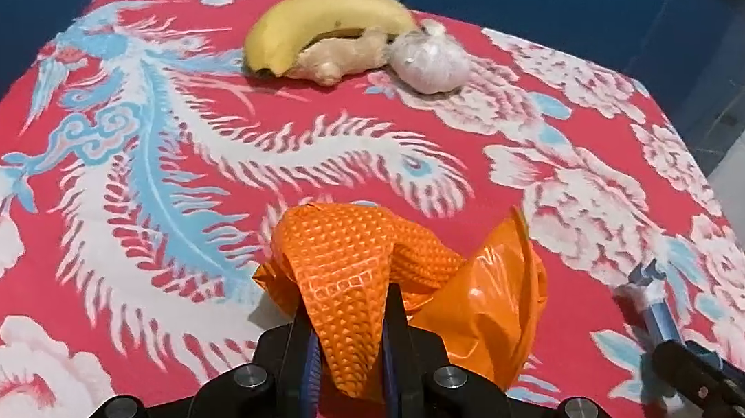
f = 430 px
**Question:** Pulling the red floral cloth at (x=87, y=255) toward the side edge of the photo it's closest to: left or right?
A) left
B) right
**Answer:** A)

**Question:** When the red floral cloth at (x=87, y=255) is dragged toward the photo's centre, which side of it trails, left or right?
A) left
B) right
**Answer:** A)

